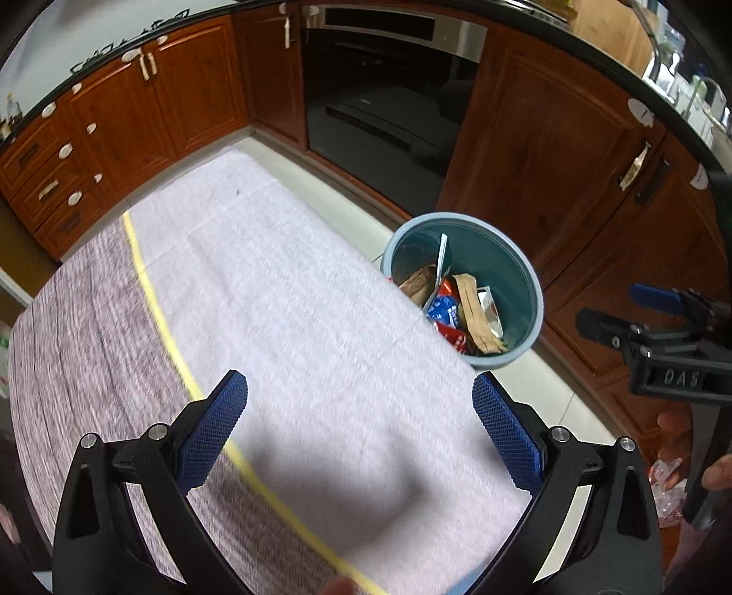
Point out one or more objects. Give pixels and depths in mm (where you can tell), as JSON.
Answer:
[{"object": "bin", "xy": [499, 261], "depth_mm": 407}, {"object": "crinkled clear wrapper", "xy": [668, 485]}, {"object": "dark oven", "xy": [389, 105], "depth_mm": 600}]

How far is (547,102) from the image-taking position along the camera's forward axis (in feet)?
1.062

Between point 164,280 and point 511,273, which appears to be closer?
point 164,280

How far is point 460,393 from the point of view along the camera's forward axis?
0.217 meters

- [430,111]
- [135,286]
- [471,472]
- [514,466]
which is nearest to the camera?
[514,466]

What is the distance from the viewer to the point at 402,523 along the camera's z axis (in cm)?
16.3

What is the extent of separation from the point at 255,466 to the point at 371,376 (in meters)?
0.120

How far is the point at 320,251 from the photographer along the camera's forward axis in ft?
0.921

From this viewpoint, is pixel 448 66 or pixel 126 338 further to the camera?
pixel 448 66

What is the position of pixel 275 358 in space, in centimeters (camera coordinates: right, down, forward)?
(-6.9, 5.1, 22.6)

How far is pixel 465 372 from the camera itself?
0.227 m

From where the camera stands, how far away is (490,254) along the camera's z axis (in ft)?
1.355

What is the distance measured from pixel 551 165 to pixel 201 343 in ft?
2.047

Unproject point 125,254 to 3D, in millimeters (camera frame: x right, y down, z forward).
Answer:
(-305, -57, 272)

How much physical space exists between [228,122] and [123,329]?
1.321m

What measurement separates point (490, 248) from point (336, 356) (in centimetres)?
31.5

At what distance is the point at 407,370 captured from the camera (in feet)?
0.741

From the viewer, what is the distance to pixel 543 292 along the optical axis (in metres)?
0.604
